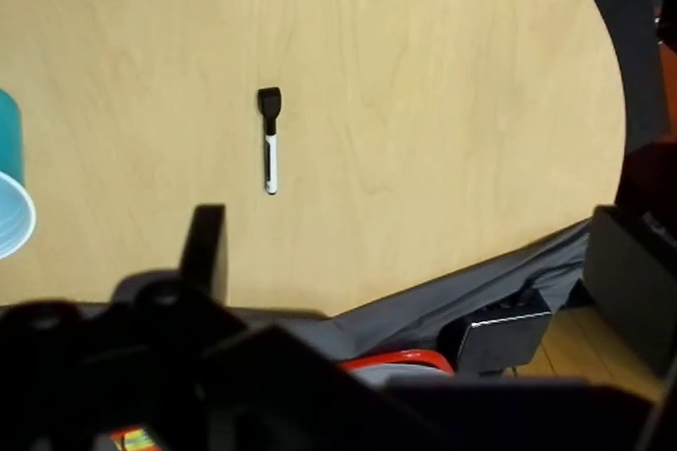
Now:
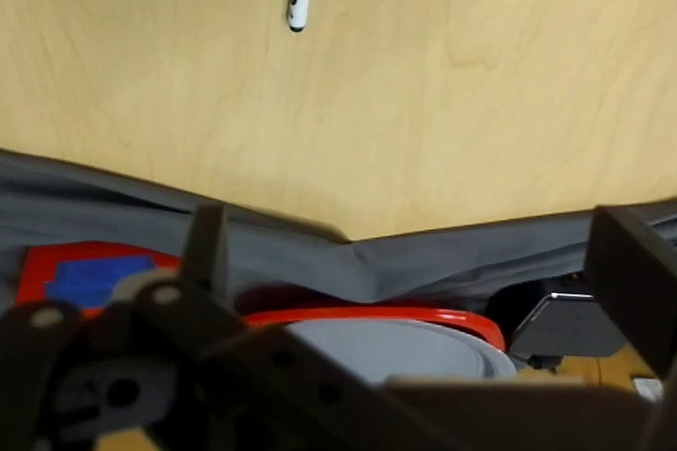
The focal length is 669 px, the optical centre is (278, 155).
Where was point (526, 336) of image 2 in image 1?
[465, 359]
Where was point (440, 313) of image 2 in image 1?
[403, 354]
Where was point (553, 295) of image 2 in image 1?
[473, 325]
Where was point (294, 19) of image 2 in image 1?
[269, 188]
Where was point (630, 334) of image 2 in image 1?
on the gripper
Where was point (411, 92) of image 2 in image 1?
[347, 213]
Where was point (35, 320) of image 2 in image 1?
on the gripper
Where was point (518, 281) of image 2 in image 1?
[449, 321]
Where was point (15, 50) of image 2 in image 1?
[102, 239]
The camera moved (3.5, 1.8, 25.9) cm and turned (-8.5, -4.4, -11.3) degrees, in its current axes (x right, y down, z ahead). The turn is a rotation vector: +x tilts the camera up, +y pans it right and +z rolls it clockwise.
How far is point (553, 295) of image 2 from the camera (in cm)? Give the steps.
In image 1: (473, 325)
Lens distortion: small
Corrected for the turn = (473, 325) rotated by (8.5, 4.4, 11.3) degrees = (495, 265)
Disparity in x = 495 - 553 = -58 px
Pixels from centre = 495 - 278 = 217 px
Depth = (focal length * move right - pixels from centre * move ahead) / disparity = (669 * 3.5 - 217 * 25.9) / (-58) = (2341.5 - 5620.3) / (-58) = -3278.8 / (-58) = 56.5 cm
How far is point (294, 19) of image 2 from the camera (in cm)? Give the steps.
In image 1: (269, 188)
Lens distortion: small
Corrected for the turn = (269, 188) rotated by (8.5, 4.4, 11.3) degrees = (324, 92)
Disparity in y = 92 - 19 = 73 px
Pixels from centre = 92 - 155 = -63 px
Depth = (focal length * move down - pixels from centre * move ahead) / disparity = (669 * 1.8 - (-63) * 25.9) / 73 = (1204.2 - (-1631.7)) / 73 = 2835.9 / 73 = 38.8 cm
